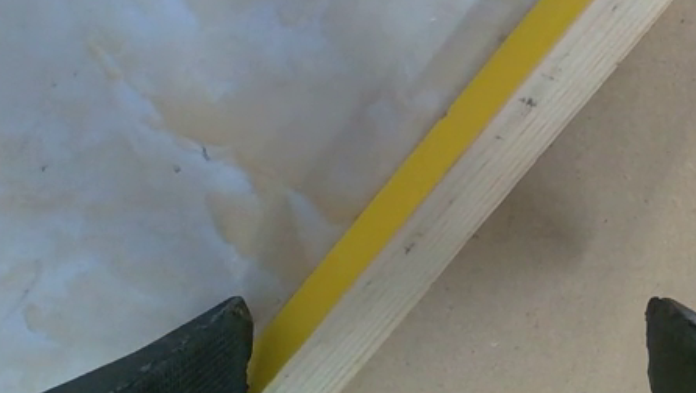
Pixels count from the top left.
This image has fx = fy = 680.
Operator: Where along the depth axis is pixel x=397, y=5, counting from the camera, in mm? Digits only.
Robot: 141
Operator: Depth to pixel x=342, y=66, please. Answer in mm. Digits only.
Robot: 143
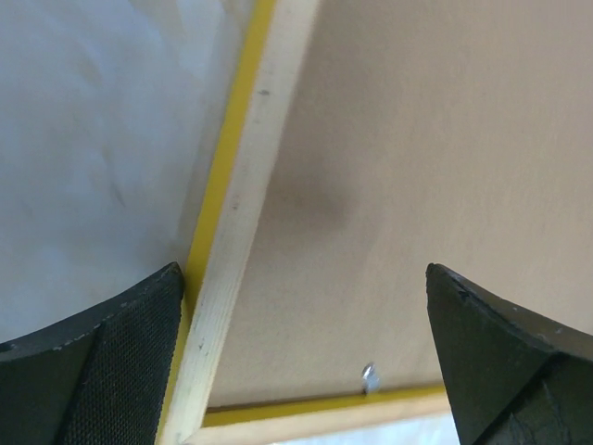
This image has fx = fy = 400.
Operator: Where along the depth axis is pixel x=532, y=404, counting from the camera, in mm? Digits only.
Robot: 77
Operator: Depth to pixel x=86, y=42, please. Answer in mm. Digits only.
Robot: 117
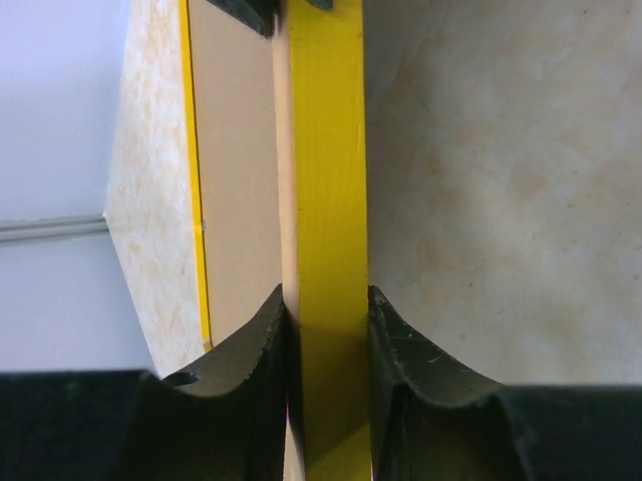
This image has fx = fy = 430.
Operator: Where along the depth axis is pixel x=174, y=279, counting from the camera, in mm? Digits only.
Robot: 557
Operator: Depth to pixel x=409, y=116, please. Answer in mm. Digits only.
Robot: 228
